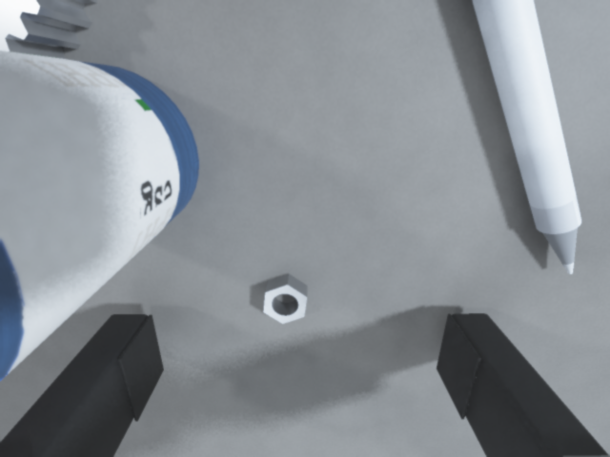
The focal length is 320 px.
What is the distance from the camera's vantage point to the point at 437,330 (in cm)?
11.0

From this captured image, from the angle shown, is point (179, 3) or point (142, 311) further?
point (142, 311)

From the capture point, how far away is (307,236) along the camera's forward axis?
9.7 cm

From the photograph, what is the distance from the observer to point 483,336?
90 mm

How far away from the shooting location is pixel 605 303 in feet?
0.343

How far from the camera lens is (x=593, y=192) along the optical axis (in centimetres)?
9.0

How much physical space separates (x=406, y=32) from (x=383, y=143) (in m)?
0.026

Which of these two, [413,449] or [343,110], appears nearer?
[343,110]

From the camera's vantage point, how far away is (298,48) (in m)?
0.077

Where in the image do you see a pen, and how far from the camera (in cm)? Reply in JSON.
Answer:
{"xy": [532, 118], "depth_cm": 7.3}

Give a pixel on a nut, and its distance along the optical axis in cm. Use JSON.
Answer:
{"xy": [282, 307], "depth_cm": 10.4}

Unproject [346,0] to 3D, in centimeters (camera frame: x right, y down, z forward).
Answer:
(1.0, -5.2, 7.3)

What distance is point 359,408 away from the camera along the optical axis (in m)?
0.126

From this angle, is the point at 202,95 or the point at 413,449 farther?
the point at 413,449

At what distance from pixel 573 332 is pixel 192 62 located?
0.146 meters

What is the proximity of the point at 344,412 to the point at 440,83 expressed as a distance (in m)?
0.122

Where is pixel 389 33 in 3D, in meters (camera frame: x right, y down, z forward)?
(0.020, -0.046, 0.075)

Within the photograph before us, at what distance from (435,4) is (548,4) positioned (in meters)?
0.026

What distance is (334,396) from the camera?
124mm
